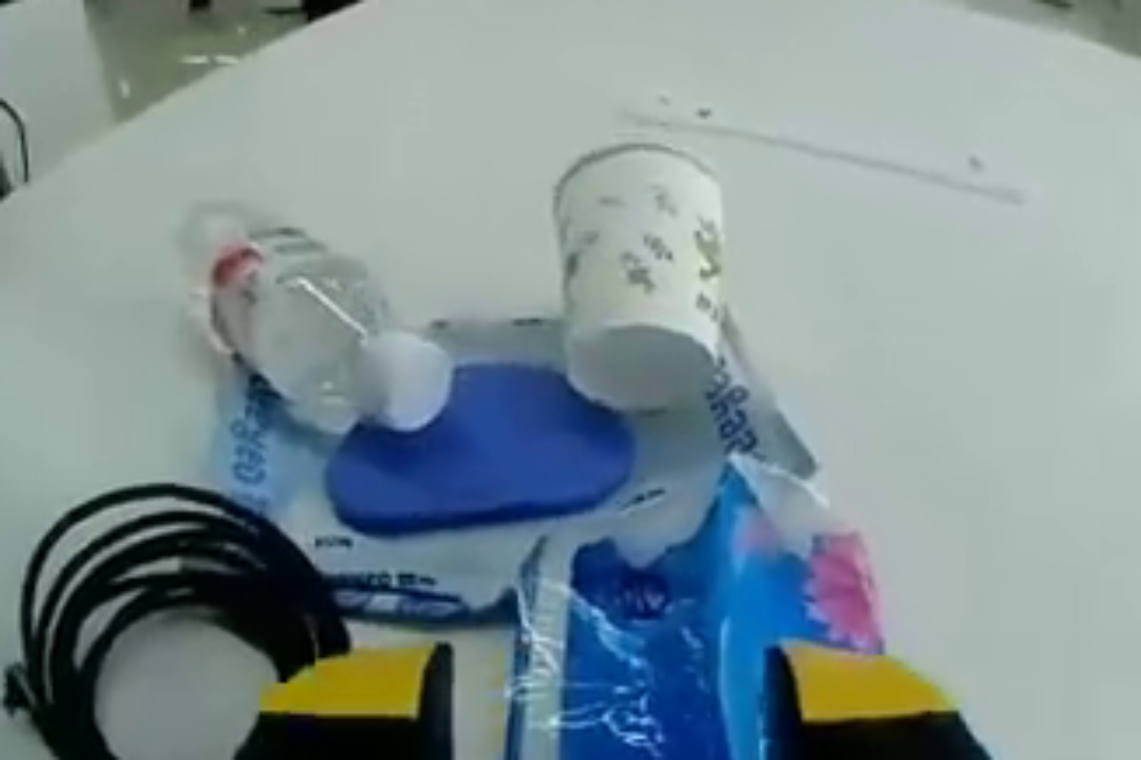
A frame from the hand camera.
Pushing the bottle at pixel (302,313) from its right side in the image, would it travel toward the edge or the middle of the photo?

the edge

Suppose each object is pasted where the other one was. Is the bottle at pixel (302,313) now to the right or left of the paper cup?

right

